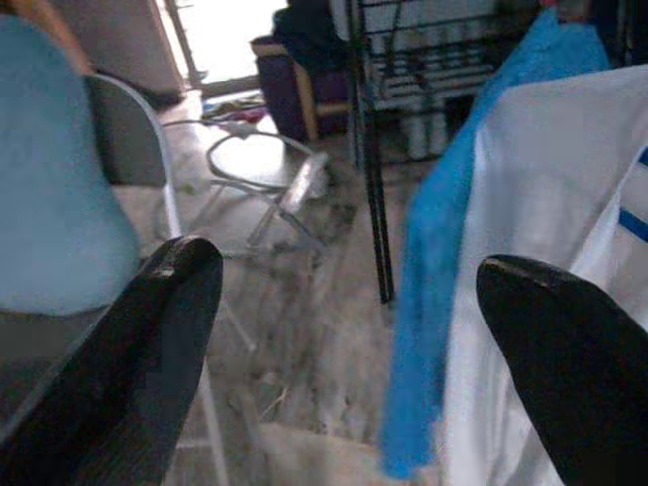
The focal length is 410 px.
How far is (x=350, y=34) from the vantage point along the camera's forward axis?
869mm

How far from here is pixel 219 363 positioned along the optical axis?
101.3 centimetres

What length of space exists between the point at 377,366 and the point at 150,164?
64.8 cm

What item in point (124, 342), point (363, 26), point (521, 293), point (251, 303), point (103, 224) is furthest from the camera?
point (251, 303)

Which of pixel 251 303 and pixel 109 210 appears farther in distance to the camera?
pixel 251 303

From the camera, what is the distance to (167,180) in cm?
64.5

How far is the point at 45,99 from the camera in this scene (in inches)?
22.35

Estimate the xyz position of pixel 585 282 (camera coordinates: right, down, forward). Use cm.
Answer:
(4.8, 0.8, 7.6)

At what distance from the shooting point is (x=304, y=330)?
3.491ft

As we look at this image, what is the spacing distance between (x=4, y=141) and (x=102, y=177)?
0.130 metres

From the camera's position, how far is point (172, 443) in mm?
73

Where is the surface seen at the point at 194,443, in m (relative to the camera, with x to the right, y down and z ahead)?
(-0.238, 0.362, 0.736)

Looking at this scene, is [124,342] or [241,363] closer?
[124,342]

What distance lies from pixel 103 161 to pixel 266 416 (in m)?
0.605

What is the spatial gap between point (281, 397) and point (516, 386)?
0.910 m

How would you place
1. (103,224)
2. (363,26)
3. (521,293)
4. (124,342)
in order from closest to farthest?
(124,342) < (521,293) < (103,224) < (363,26)

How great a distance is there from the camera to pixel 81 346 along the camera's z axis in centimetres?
6.0

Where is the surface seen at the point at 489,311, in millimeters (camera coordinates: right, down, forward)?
(38, 16, 97)

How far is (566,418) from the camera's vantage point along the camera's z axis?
0.232 ft

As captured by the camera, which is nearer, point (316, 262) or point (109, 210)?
point (109, 210)

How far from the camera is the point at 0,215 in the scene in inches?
23.84

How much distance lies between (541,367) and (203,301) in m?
0.067

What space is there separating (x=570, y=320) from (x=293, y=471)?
863 mm
